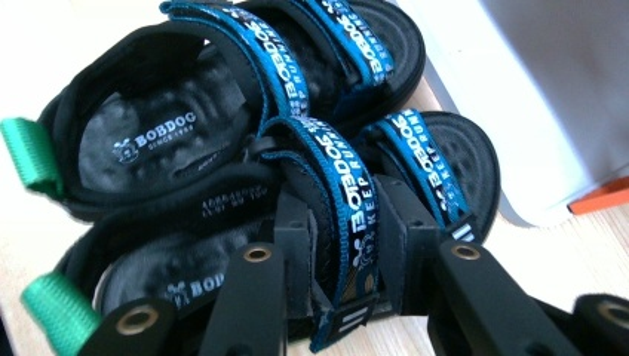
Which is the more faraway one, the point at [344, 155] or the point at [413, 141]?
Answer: point at [413, 141]
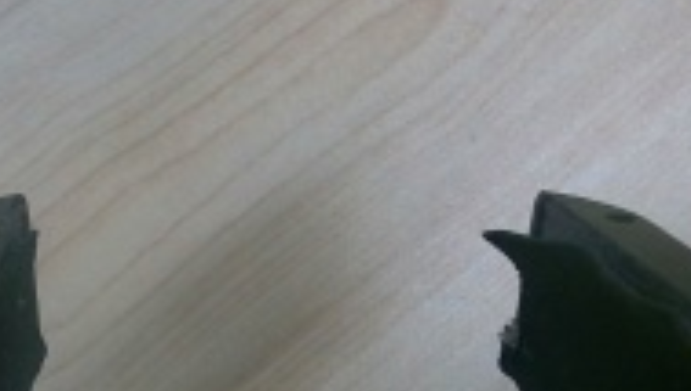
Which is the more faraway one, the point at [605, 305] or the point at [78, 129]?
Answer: point at [78, 129]
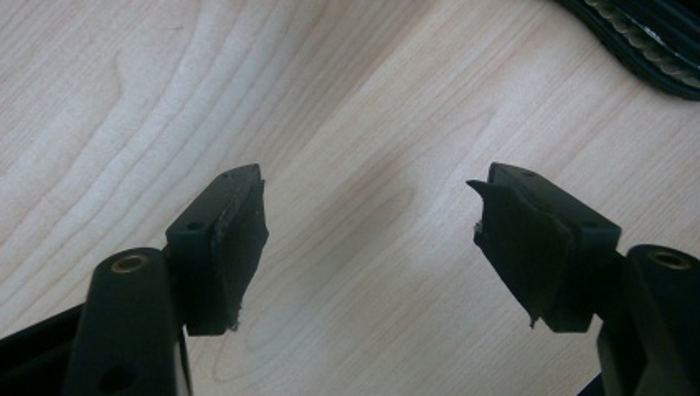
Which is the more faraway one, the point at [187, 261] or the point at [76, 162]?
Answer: point at [76, 162]
